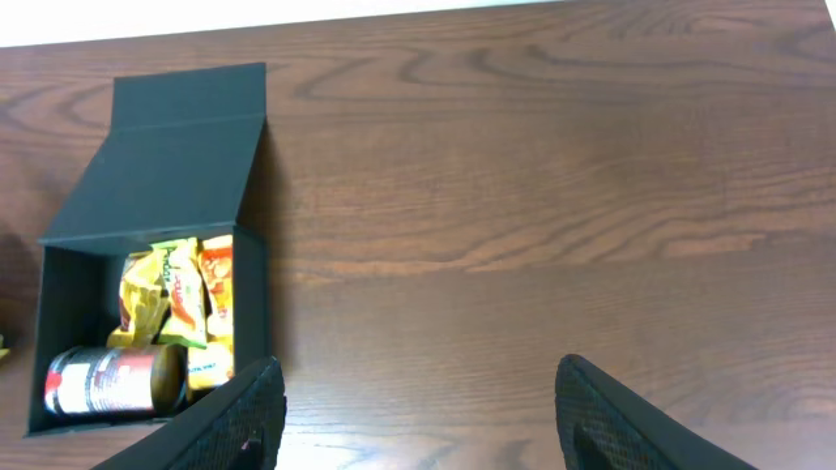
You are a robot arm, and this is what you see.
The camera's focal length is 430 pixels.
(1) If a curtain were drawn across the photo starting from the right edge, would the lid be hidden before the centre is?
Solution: no
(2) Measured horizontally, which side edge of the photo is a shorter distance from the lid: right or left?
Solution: left
